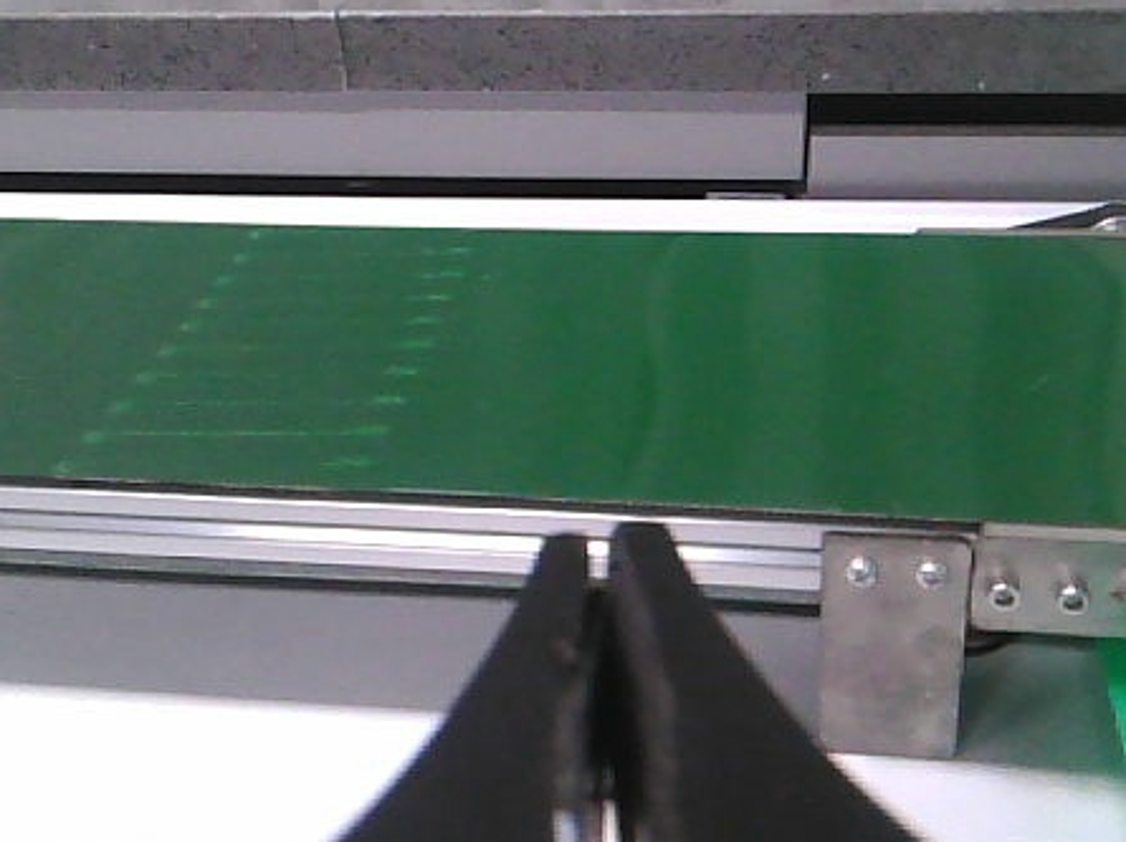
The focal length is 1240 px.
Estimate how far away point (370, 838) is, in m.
0.07
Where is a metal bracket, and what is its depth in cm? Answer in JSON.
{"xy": [891, 585], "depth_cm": 29.4}
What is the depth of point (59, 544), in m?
0.33
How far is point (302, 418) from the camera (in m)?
0.34
